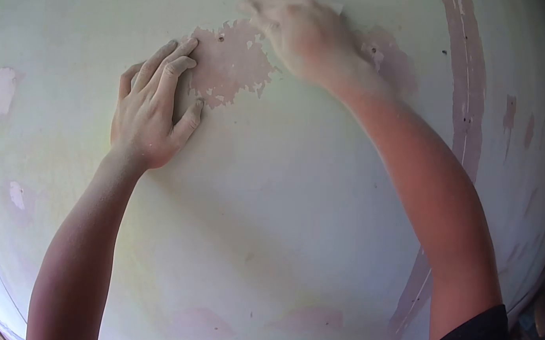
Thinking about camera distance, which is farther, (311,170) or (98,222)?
(311,170)

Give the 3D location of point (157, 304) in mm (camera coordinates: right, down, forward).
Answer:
(-207, 259, 367)

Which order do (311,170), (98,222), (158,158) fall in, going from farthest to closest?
1. (311,170)
2. (158,158)
3. (98,222)

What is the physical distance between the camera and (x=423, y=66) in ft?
1.036

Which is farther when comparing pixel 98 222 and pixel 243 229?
pixel 243 229

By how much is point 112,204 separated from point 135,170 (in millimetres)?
54

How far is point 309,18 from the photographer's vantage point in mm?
210

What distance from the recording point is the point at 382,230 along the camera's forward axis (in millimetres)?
379

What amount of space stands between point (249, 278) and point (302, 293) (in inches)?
4.05

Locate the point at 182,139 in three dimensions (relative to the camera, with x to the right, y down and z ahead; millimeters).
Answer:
(-107, -37, 274)

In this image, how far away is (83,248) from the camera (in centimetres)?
17.4

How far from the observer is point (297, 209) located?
0.347 metres

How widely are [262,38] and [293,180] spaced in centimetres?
19.6

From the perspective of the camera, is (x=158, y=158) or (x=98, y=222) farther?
(x=158, y=158)

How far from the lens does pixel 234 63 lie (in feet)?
0.939

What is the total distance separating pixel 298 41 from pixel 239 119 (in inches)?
5.01

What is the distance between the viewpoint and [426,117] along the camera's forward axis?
338mm

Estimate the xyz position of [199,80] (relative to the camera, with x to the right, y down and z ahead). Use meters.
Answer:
(-0.092, -0.116, 0.286)

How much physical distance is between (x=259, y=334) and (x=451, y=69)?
2.067ft

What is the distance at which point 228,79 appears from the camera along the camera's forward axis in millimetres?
290

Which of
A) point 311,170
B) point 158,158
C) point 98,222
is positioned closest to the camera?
point 98,222

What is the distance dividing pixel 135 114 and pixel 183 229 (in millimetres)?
180

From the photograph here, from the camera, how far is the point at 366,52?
0.982 ft
